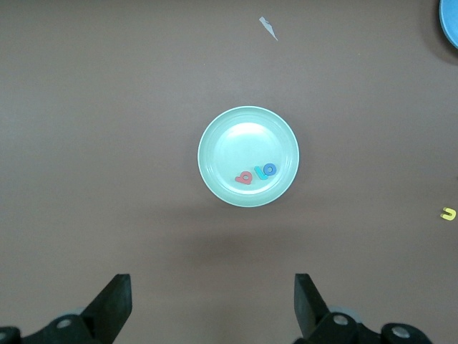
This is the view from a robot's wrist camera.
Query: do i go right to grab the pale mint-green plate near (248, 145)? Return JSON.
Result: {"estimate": true}
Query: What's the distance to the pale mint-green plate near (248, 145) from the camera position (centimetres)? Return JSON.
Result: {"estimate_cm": 55.7}
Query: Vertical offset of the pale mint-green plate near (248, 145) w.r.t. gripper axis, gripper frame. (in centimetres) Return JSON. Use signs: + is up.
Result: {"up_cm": 8.7}
